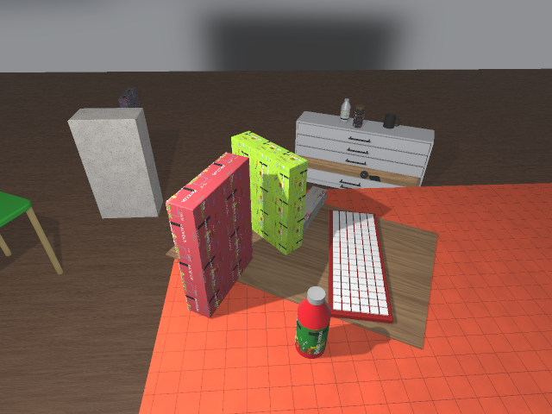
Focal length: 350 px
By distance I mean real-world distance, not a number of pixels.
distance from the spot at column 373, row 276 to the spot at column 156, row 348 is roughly 0.48 metres
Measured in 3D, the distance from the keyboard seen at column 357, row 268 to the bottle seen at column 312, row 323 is 0.27 metres.
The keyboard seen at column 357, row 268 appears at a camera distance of 0.82 metres.
